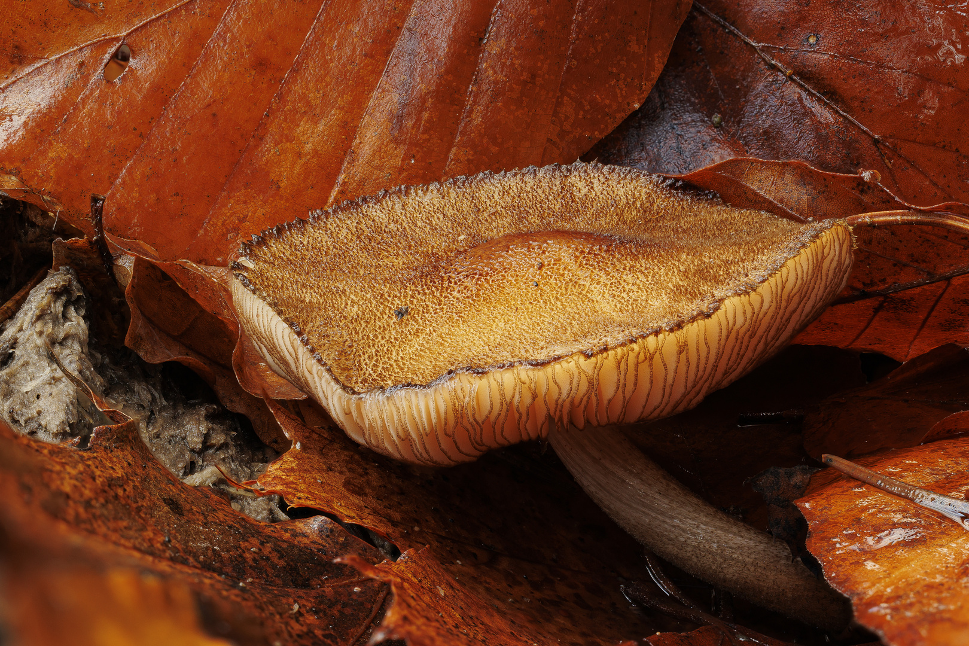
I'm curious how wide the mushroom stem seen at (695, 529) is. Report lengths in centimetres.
0.5 cm.
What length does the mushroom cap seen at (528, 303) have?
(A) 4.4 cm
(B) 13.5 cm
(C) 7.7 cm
(A) 4.4 cm
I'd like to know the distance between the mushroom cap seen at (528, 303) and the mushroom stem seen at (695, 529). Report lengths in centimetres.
2.3 cm.
